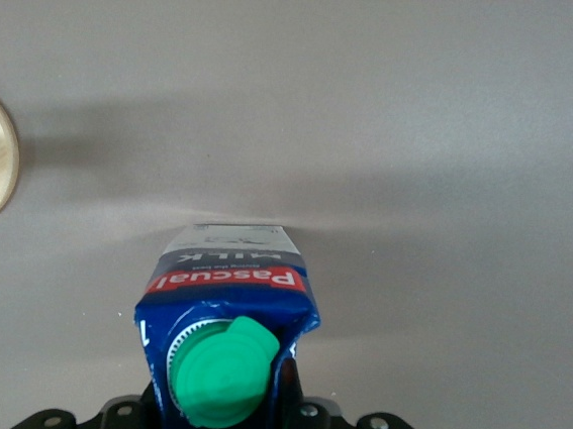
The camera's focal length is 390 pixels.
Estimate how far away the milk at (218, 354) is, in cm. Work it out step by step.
Actual span ≈ 4.5 cm
Opposite edges: (146, 354), (293, 354)
Span in the image = 293 - 146 = 147 px
Distance from the camera = focal length · actual span / span in the image = 390 · 4.5 / 147 = 11.9 cm
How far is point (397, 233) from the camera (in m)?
0.317
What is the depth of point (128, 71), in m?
0.293
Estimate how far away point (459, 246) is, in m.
0.320
